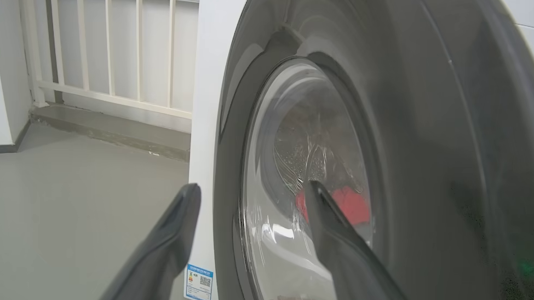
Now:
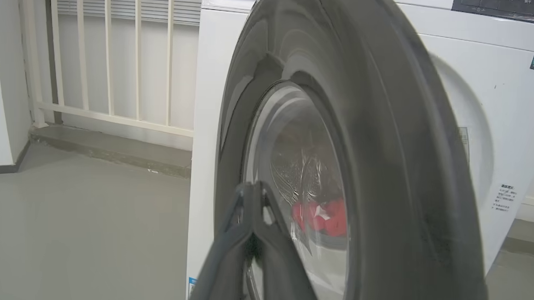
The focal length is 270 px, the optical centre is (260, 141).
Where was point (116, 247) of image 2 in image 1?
[115, 230]
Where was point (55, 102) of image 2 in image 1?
[55, 81]
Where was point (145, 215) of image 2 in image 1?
[145, 198]
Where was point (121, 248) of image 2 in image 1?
[119, 230]
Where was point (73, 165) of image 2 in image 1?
[74, 145]
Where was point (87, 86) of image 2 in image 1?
[87, 65]
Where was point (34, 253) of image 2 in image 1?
[32, 233]
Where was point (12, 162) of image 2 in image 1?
[11, 141]
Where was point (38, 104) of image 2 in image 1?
[38, 83]
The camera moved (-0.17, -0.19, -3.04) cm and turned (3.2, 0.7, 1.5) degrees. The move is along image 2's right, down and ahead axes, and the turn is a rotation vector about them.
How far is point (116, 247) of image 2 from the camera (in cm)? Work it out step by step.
In image 1: (115, 230)
Lens distortion: small
Corrected for the turn = (115, 230) rotated by (-3.2, -0.7, -1.5) degrees = (110, 252)
Parallax in x = 110 − 116 = -6 px, too small to triangulate
Estimated depth ≈ 85.5 cm
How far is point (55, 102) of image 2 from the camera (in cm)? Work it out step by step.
In image 1: (55, 81)
Lens distortion: too large to triangulate
Estimated depth ≈ 152.6 cm
